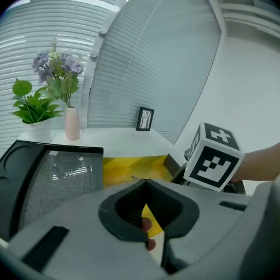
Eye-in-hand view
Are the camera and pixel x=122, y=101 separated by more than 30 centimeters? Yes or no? yes
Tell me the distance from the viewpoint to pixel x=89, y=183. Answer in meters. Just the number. 0.13
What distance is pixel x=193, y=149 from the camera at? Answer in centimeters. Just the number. 12
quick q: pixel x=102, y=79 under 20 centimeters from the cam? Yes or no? no
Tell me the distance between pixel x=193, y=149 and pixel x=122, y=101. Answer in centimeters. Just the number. 43
